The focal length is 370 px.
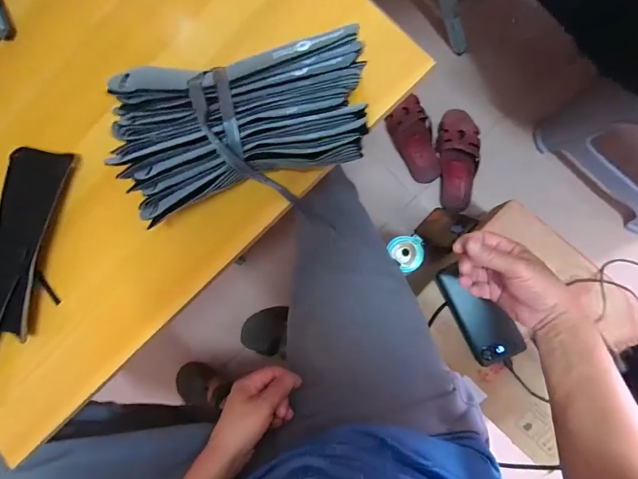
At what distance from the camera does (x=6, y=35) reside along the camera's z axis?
41.6 cm

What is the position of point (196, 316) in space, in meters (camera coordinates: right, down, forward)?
(-0.279, 0.175, 0.840)

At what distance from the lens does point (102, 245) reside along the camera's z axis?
1.269 feet

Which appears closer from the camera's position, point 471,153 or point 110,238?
point 110,238

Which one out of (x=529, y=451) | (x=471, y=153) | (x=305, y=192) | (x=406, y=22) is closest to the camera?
(x=305, y=192)

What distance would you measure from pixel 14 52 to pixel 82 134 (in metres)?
0.138

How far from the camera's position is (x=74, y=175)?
39.3cm

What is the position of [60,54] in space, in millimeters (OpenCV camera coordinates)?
(-286, -205, 409)

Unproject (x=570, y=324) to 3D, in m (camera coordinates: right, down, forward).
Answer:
(0.255, 0.086, 0.375)

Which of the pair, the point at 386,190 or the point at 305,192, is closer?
the point at 305,192

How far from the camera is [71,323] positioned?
15.51 inches

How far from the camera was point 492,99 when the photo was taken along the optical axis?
0.802 meters

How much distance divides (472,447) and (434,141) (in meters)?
0.604

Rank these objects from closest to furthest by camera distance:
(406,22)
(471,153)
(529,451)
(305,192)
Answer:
1. (305,192)
2. (529,451)
3. (471,153)
4. (406,22)

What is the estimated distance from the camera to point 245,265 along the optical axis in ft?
2.906

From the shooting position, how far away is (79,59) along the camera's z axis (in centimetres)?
40.5

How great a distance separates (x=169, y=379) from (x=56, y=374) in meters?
0.484

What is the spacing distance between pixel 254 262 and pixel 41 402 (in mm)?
531

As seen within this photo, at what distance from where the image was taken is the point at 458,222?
28.15 inches

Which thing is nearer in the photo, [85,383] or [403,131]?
[85,383]

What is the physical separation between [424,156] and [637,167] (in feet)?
1.233

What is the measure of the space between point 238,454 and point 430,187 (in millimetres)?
627

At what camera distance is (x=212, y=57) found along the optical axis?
14.91 inches
